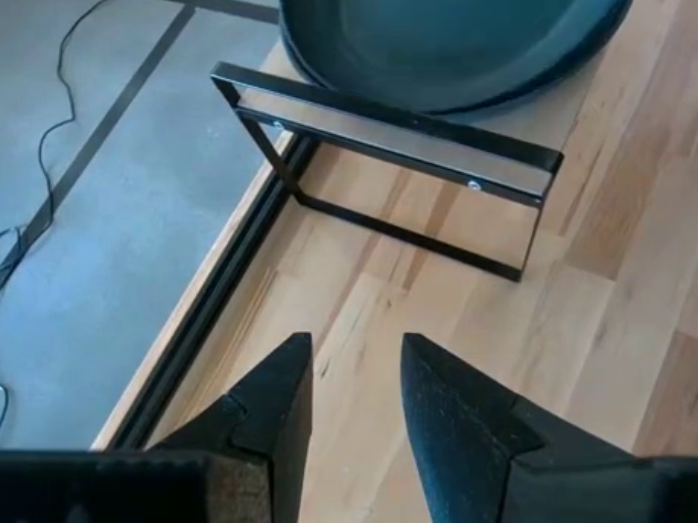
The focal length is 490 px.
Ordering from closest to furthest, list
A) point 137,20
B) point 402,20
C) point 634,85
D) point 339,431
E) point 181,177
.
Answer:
point 402,20 < point 339,431 < point 634,85 < point 181,177 < point 137,20

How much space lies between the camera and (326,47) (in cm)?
28.4

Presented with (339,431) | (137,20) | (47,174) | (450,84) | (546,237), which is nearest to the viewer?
(450,84)

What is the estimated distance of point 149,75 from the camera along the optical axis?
1.834 metres

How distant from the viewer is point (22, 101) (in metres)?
1.944

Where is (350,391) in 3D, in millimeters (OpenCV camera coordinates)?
(0, 101, 381)

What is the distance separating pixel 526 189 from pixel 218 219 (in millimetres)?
1352

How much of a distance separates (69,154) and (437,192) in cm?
176.6

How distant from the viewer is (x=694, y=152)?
40.2 centimetres

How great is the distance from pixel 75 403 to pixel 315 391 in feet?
4.216

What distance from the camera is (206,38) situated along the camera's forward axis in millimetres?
1849

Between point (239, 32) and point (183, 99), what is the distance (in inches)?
13.31

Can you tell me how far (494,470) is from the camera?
6.4 cm

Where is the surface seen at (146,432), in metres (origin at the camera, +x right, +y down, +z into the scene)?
(-0.168, 0.142, 0.395)

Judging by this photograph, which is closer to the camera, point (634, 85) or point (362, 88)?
point (362, 88)

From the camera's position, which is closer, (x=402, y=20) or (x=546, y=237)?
(x=402, y=20)

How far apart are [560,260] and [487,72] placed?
0.186 m

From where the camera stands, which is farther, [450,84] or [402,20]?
[402,20]

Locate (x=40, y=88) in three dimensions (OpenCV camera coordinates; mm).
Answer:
(-1273, -712, 1947)

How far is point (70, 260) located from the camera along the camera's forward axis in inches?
61.80

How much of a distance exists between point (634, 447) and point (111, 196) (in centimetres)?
168.3

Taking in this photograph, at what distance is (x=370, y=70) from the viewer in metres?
0.278

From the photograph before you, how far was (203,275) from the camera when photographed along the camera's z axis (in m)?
0.433
